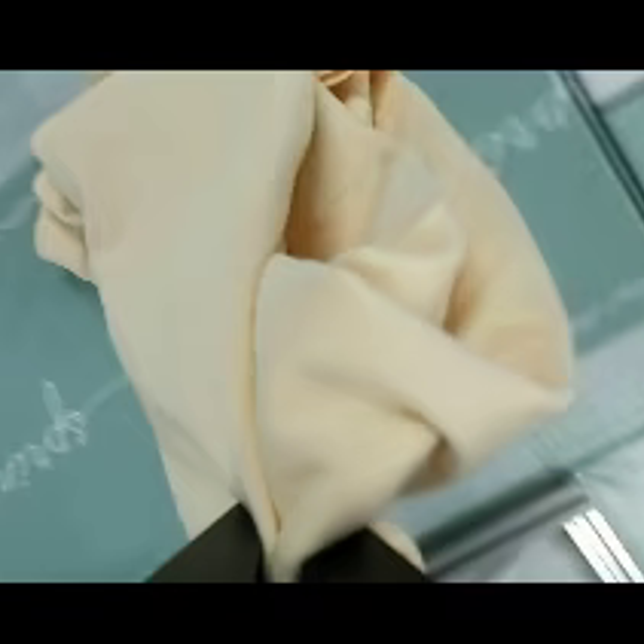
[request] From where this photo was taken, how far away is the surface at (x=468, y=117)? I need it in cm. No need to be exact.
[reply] Maybe 37 centimeters.
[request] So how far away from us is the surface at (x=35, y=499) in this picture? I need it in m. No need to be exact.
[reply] Depth: 0.43 meters.
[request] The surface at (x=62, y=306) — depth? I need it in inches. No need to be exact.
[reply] I'd say 16 inches.
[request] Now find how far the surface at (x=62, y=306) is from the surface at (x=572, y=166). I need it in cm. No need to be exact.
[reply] About 29 centimeters.
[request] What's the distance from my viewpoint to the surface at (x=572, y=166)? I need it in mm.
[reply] Roughly 373 millimeters.
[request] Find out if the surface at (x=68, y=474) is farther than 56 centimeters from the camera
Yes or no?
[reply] no
